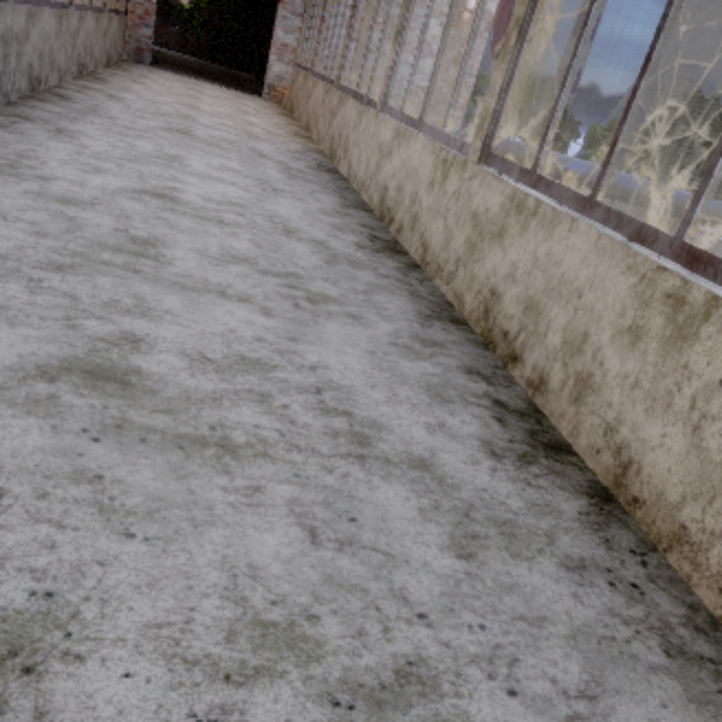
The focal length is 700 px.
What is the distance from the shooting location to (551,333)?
3.33m

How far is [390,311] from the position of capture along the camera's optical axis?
4089 mm

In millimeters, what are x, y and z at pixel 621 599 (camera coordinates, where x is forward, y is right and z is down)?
(1981, 769, 708)

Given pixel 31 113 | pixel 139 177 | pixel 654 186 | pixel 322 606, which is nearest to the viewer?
pixel 322 606

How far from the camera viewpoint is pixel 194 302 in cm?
336

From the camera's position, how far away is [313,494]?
6.84 ft

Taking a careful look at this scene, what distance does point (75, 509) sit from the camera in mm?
1735

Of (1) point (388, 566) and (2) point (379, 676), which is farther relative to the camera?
(1) point (388, 566)

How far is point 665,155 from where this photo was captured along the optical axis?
121 feet

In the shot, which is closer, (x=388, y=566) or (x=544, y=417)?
(x=388, y=566)

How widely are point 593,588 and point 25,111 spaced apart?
266 inches

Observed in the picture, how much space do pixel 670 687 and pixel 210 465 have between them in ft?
4.58

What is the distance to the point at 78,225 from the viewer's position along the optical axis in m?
3.99

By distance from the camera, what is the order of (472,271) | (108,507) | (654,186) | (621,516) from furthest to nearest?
(654,186) → (472,271) → (621,516) → (108,507)

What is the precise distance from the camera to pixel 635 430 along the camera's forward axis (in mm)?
2587

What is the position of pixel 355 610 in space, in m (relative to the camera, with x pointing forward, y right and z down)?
(1.64, -0.01, 0.61)

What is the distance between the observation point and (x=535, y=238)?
3.68 metres

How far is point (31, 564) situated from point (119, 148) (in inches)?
219

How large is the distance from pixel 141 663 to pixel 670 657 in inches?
53.6

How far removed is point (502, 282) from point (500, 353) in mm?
411

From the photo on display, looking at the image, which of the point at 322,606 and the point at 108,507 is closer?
the point at 322,606

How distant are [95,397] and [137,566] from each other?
2.78ft

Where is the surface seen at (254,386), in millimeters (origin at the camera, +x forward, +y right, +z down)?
(2683, -401, 112)
